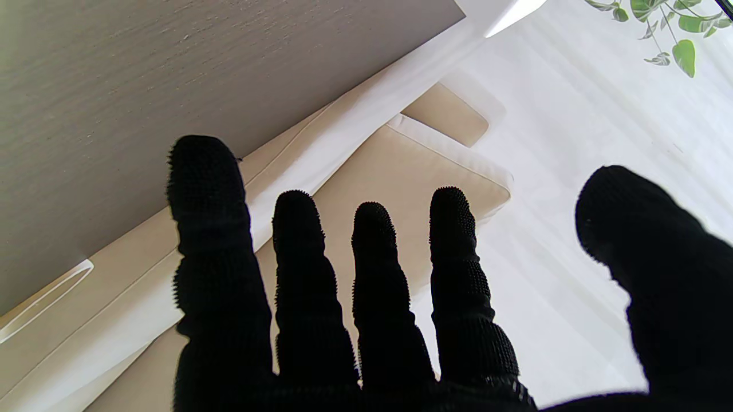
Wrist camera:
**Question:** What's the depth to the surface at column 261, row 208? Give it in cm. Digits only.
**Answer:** 42.7

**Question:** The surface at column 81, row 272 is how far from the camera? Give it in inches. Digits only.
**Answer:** 15.3

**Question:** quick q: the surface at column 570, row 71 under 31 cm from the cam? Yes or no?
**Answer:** no

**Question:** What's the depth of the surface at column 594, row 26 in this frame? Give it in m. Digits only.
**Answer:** 0.617

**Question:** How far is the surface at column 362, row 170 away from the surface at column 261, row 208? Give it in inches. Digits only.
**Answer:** 5.8

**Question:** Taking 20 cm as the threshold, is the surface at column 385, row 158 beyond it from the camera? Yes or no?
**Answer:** yes

